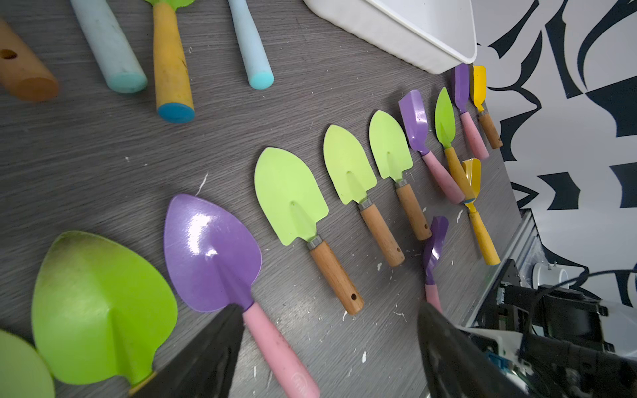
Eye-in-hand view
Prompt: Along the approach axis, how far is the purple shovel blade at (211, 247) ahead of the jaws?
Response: 91 mm

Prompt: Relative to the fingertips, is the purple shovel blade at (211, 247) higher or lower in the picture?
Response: higher

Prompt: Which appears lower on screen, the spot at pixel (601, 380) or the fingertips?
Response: the spot at pixel (601, 380)

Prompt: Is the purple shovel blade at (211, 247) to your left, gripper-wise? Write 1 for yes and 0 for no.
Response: 1

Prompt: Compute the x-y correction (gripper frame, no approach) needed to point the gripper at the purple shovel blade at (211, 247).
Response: 100 mm to the left; 41 mm down

